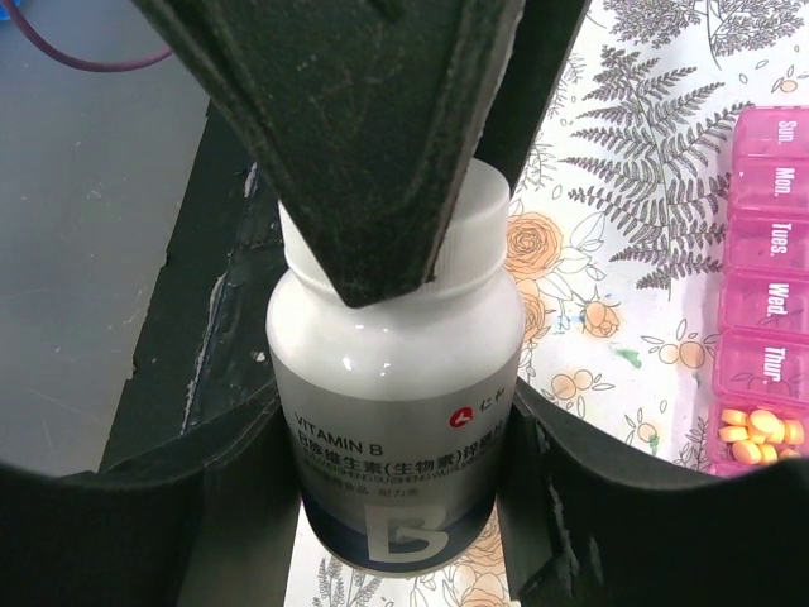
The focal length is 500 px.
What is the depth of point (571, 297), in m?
0.256
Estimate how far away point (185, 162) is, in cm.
37.1
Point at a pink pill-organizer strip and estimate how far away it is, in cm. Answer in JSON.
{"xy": [762, 348], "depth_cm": 20.4}
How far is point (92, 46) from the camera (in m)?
0.461
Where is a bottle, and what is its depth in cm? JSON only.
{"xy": [397, 386], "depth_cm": 8.2}
